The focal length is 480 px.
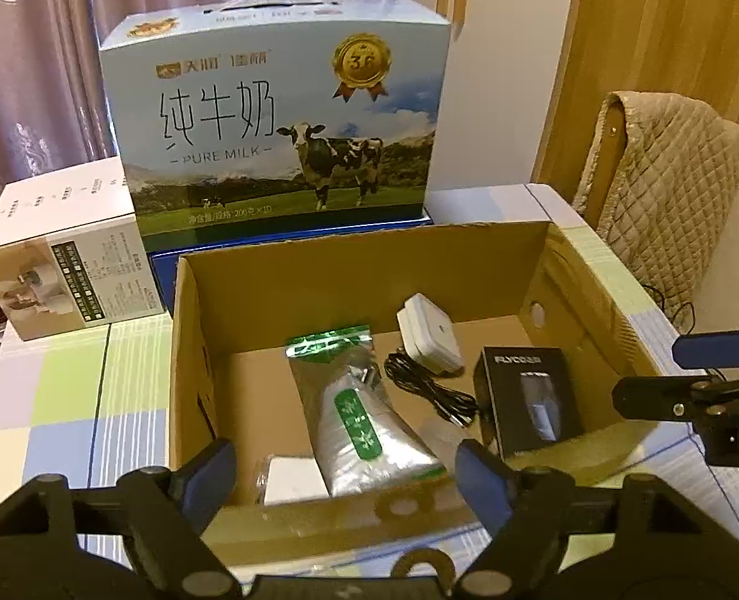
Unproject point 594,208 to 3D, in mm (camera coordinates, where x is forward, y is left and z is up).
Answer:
(712, -370, 154)

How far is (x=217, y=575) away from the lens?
0.058 meters

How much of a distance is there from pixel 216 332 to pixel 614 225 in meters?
0.637

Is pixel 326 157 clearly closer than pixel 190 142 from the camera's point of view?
No

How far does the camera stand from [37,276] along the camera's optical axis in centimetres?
38.0

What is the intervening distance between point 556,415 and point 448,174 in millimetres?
791

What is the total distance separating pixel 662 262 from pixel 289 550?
855 millimetres

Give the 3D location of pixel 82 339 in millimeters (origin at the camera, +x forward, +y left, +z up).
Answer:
(438, 303, -37)

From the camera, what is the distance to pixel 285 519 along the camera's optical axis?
9.25 inches

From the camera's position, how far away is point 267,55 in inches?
12.33

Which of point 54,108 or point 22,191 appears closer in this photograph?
point 22,191

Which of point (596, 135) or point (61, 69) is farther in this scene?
point (61, 69)

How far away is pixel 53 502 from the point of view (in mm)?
70

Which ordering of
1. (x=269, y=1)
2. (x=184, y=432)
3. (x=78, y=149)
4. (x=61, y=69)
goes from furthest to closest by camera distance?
1. (x=78, y=149)
2. (x=61, y=69)
3. (x=269, y=1)
4. (x=184, y=432)

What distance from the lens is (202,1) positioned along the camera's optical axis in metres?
1.063

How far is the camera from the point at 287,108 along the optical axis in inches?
13.73

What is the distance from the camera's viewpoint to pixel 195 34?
0.937 feet

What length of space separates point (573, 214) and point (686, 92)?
0.341m

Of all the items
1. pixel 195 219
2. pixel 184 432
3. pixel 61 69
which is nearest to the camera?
pixel 184 432

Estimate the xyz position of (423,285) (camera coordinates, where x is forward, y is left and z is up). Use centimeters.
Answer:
(43.3, -4.9, 1.4)

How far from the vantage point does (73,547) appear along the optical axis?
0.056 m

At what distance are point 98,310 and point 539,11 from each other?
718 mm

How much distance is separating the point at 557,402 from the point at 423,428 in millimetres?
117
